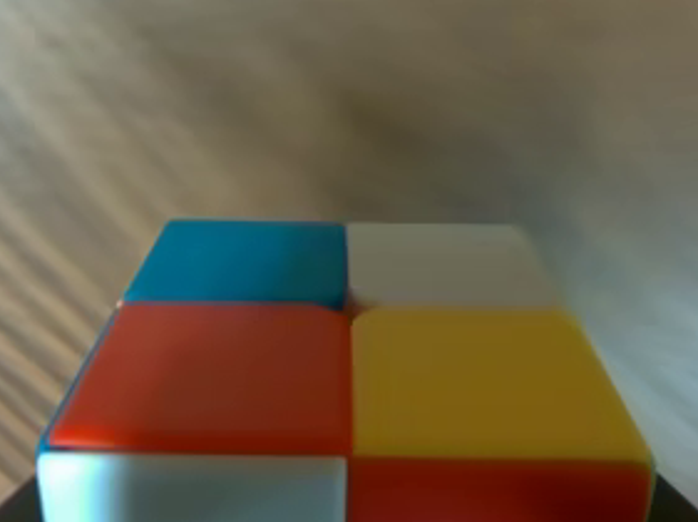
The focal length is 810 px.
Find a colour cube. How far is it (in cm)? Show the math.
Pixel: (344, 448)
Opposite edges: (53, 422), (632, 422)
Span in the image = 632 - 53 = 579 px
Actual span ~ 4.9 cm
Depth = focal length * actual span / span in the image = 810 * 4.9 / 579 = 6.9 cm
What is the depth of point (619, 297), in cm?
16.8
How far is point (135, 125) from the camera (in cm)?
14.5
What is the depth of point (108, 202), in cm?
15.0
